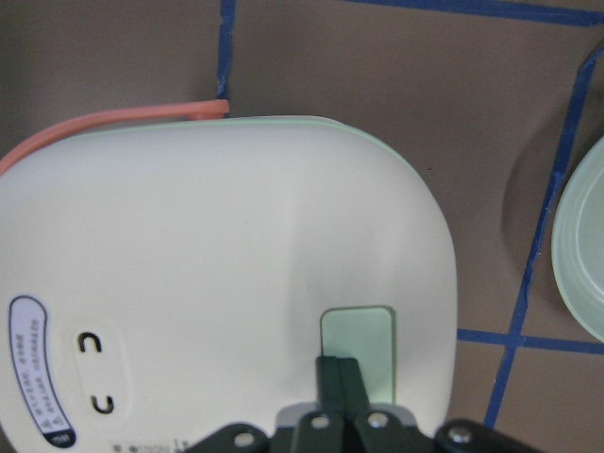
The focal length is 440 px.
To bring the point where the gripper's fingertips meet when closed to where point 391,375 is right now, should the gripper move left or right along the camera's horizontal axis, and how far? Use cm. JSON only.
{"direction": "right", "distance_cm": 1.9}

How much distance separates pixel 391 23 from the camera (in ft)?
0.948

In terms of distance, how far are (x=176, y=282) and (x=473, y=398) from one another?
314 mm

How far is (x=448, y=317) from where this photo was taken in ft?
0.511

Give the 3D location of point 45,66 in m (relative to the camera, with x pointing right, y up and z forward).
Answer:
(-0.186, 0.112, 0.309)

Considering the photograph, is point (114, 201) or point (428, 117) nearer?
point (114, 201)

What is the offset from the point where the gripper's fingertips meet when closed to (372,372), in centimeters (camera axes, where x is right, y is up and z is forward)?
(1.2, 0.7, -0.5)

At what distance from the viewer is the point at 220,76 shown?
303mm

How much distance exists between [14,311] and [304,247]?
105mm

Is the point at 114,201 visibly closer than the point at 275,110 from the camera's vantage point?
Yes

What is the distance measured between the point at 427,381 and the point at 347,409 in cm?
4.8

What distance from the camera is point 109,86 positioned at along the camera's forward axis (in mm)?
310

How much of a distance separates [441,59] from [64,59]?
0.860 ft

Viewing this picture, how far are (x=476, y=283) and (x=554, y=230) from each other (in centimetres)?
6.9

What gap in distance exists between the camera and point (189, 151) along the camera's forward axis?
14.8 cm

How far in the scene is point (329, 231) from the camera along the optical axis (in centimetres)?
14.4

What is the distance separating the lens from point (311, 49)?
296mm

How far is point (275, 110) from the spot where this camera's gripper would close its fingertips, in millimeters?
206

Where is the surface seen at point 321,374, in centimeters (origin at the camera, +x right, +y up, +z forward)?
(0.5, -5.0, 14.5)

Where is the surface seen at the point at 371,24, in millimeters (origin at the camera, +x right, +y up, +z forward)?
(42, 133, 289)

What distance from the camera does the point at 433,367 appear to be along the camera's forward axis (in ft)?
0.516

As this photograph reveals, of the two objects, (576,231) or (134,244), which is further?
(576,231)

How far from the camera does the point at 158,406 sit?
161 mm

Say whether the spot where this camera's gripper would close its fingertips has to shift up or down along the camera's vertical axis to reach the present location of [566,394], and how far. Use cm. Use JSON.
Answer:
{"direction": "down", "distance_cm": 8.3}

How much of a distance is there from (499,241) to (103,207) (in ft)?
0.922
